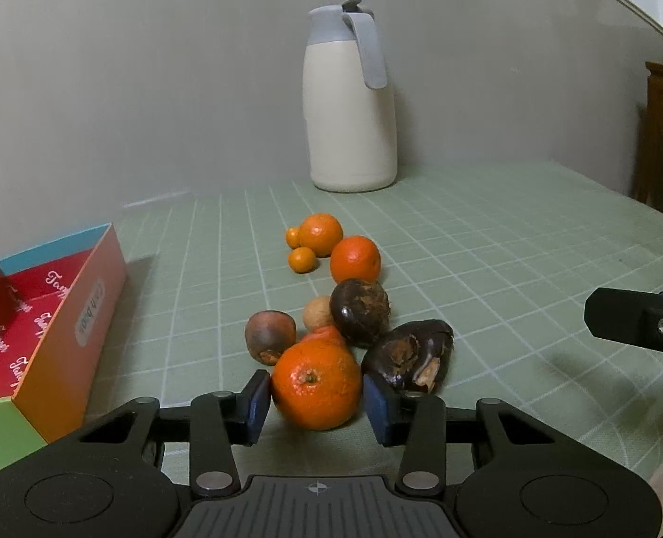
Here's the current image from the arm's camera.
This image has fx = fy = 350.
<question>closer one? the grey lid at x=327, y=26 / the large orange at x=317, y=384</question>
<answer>The large orange</answer>
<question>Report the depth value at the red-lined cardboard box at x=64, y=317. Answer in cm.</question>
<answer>~17.1 centimeters</answer>
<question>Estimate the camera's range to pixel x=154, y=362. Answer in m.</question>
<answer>~0.209 meters</answer>
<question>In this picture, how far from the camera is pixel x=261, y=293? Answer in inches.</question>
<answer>~10.8 inches</answer>
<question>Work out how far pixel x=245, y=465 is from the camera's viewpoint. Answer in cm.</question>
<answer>~14.2 centimeters</answer>
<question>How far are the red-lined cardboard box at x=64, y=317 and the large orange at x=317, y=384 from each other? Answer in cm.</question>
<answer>~16.3 centimeters</answer>
